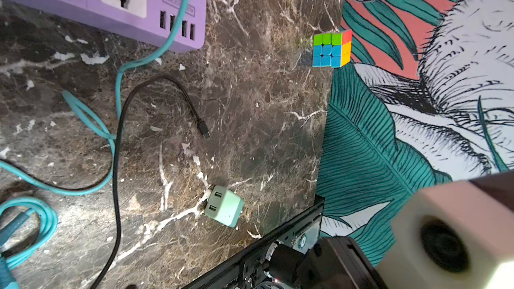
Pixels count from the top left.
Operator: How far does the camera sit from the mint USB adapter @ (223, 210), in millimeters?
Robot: 296 mm
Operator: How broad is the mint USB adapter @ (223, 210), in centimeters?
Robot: 4.9 cm
